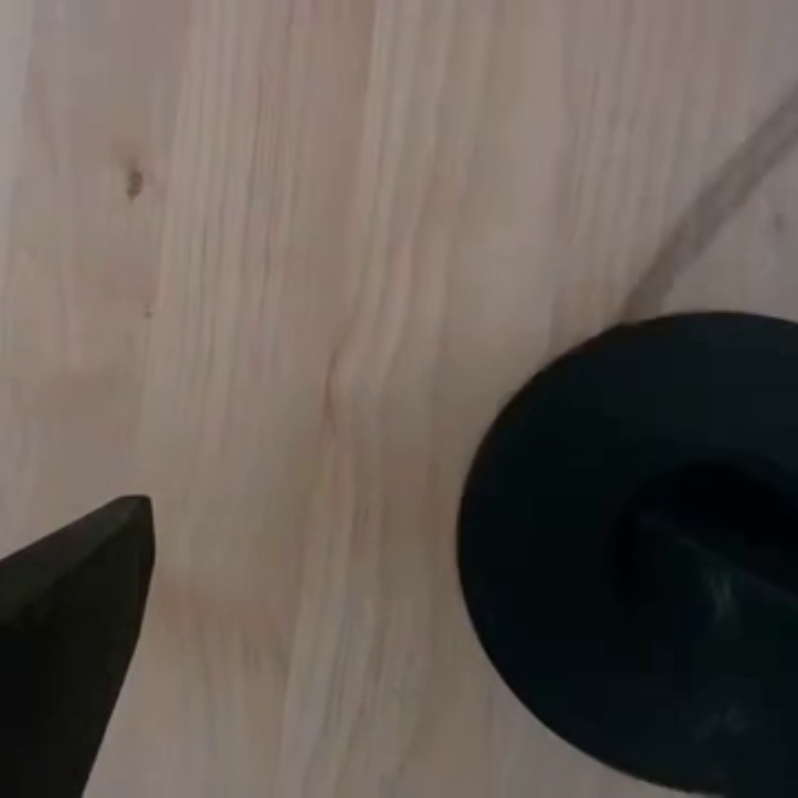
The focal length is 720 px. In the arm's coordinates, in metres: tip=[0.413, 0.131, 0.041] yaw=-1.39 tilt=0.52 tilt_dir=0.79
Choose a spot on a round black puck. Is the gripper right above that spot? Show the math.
Round black puck: at (763, 422)
Going straight down, the gripper lands at: (437, 511)
Offset right in the image ~ 0.056 m
Offset up in the image ~ 0.016 m
Image right, in the arm's axes = (cos(yaw), sin(yaw)) = (cos(-1.39), sin(-1.39)) = (0.180, -0.984)
Image up, in the arm's axes = (-sin(yaw), cos(yaw)) = (0.984, 0.180)
Move = offset right * image right + offset up * image up = 0.056 * (0.180, -0.984) + 0.016 * (0.984, 0.180) = (0.026, -0.052) m
New position = tip + move = (0.413, 0.131) + (0.026, -0.052) = (0.439, 0.079) m
Length of the move = sqrt(0.026**2 + (-0.052)**2) = 0.058 m
Lined up (within 0.02 m)? 0.058 >= 0.02, so no
